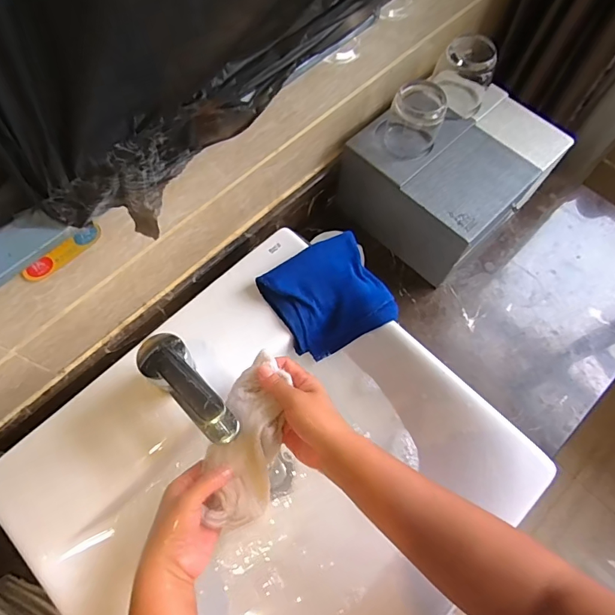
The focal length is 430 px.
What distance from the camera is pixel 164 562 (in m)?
0.357

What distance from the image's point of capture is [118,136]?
317 millimetres

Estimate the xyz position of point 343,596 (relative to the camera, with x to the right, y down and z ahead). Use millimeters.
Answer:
(37, 301, 429)

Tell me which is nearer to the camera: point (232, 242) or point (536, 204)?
point (232, 242)

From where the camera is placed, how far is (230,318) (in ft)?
1.684

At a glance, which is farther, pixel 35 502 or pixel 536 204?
pixel 536 204

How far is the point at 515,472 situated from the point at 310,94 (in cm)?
48.7

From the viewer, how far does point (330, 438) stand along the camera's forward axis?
390 mm

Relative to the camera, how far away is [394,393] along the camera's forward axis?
0.518 metres

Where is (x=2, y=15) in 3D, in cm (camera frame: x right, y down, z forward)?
(-15.5, -14.7, 22.0)

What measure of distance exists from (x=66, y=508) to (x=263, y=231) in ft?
1.382

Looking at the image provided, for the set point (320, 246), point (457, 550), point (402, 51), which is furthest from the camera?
point (402, 51)

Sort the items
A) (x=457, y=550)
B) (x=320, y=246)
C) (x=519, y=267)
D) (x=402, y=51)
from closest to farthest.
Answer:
(x=457, y=550), (x=320, y=246), (x=402, y=51), (x=519, y=267)

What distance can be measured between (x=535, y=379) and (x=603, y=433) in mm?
939

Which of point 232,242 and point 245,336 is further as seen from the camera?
point 232,242

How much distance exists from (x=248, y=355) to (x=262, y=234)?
20.2 centimetres

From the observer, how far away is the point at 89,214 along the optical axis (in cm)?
34.0

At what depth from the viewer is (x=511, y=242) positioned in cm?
73.6

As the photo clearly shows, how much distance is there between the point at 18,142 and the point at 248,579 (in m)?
0.444

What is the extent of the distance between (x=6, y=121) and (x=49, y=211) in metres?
0.076

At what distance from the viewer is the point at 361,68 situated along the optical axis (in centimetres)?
59.6

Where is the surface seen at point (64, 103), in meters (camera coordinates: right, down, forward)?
(-0.151, -0.126, 0.268)

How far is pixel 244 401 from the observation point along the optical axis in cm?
42.4
